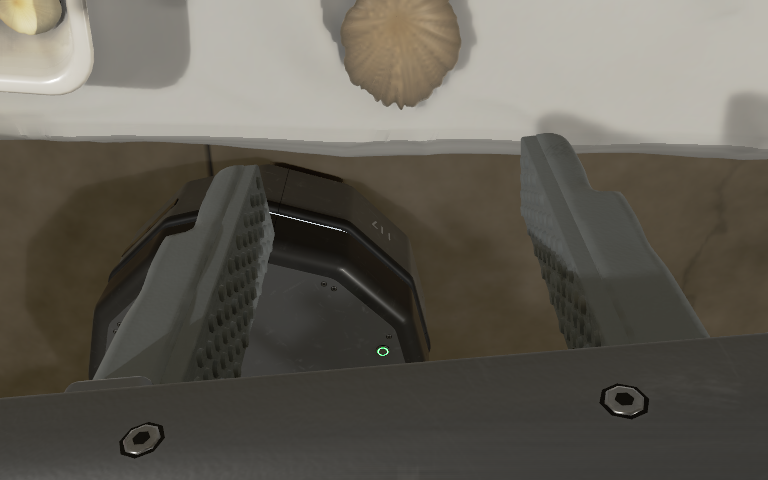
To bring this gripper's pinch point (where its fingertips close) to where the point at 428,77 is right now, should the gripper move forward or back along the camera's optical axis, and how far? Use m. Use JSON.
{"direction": "forward", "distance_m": 0.101}

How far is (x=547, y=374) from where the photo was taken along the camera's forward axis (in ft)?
0.243

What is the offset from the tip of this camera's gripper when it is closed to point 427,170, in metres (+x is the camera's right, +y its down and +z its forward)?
(0.070, -0.102, 0.969)

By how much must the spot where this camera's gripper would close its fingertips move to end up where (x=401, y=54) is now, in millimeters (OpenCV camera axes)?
(4, -56, 90)

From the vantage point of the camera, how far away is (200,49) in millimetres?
267

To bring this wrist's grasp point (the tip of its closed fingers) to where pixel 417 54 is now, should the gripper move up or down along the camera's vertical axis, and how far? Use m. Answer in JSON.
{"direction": "up", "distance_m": 0.056}

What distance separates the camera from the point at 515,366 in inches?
2.98

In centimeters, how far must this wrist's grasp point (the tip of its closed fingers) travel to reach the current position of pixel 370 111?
12.4

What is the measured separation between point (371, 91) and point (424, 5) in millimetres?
42

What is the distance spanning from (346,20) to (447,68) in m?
0.044

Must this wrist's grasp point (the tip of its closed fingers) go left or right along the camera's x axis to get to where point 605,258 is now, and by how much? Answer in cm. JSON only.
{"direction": "right", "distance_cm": 3.4}

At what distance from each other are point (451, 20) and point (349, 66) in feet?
0.138

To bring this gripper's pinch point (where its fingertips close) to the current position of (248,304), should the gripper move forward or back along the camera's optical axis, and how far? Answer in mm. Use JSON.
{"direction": "back", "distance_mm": 24}

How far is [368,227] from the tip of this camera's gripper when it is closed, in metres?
0.891

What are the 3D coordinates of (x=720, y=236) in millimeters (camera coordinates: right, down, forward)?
(590, -6, 1203)

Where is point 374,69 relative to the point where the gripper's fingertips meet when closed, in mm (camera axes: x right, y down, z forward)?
(-6, -52, 96)

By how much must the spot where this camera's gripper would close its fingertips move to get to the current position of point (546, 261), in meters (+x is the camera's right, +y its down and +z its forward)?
(0.030, 0.017, -0.030)

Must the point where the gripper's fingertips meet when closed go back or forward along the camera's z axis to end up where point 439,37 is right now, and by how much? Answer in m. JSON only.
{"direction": "forward", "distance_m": 0.089}

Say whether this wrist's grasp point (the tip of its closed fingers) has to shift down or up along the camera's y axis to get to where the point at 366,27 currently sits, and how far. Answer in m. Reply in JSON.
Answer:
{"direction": "up", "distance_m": 0.064}

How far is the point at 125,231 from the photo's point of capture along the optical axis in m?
1.196
